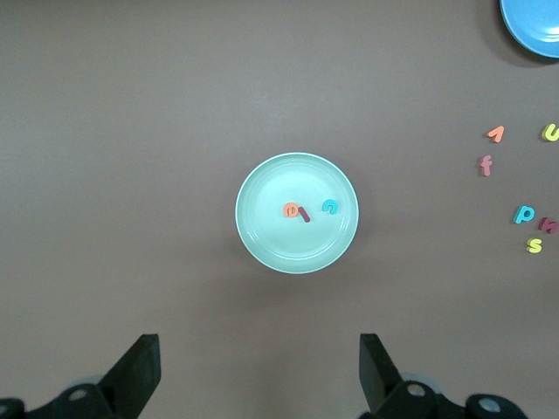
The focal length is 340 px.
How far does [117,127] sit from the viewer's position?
55.0 centimetres

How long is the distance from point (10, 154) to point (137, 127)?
0.223 m

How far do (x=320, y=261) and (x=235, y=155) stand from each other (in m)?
0.223

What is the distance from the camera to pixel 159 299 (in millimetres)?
596

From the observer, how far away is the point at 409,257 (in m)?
0.577

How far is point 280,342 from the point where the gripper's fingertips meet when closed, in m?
0.471

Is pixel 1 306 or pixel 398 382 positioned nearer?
pixel 398 382

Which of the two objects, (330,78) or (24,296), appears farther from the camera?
(24,296)

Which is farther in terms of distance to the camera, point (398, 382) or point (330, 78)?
point (330, 78)

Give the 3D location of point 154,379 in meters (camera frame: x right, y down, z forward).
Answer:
(-0.054, 0.070, 0.142)

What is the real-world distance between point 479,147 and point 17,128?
2.486ft

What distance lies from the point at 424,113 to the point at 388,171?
0.107 m

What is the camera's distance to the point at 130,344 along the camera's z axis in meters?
0.610

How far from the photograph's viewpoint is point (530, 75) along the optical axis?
52.7 cm

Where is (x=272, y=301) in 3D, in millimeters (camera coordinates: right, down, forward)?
(-18, 154, 592)

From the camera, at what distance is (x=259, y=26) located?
523 millimetres

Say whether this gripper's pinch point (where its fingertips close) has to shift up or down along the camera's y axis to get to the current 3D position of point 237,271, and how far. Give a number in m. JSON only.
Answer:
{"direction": "down", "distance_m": 0.039}

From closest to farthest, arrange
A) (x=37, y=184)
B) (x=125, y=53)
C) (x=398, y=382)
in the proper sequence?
(x=398, y=382) → (x=125, y=53) → (x=37, y=184)

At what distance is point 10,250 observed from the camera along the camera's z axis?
0.587 metres

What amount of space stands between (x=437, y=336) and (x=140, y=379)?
0.594m

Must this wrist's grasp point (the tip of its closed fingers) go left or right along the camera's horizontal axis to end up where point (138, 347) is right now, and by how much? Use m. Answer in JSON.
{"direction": "left", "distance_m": 0.047}

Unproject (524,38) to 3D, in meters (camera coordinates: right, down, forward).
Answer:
(0.366, -0.264, 0.508)

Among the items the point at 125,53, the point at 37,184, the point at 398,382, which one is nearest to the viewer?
the point at 398,382

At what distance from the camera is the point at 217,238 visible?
576 mm

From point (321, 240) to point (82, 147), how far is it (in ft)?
1.398

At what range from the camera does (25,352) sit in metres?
0.616

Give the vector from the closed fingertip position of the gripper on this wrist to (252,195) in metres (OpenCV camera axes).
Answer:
(-0.038, -0.092, 0.390)
